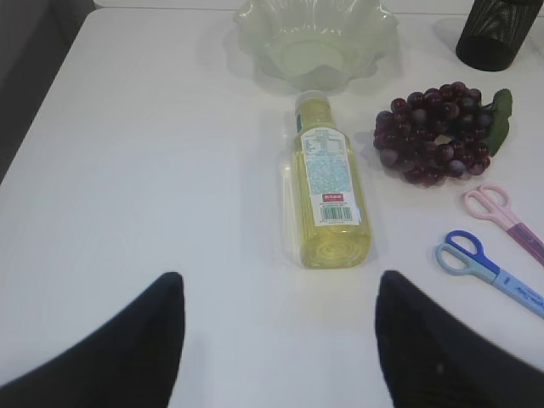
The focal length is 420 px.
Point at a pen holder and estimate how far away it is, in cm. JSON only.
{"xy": [501, 32], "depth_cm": 54.7}
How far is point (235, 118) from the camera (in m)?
0.512
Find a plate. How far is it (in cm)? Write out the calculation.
Location: (317, 39)
Endpoints: (239, 46), (398, 46)
Apparent size = 398 - 239 = 159 px
Physical size ≈ 21.1 cm
Distance from the camera = focal length × physical size / apparent size = 420 × 21.1 / 159 = 55.7 cm
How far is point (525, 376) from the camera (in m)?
0.069
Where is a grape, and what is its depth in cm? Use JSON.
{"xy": [441, 133], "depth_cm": 46.5}
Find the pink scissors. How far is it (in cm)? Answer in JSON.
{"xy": [506, 218], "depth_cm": 42.2}
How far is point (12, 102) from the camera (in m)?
0.711
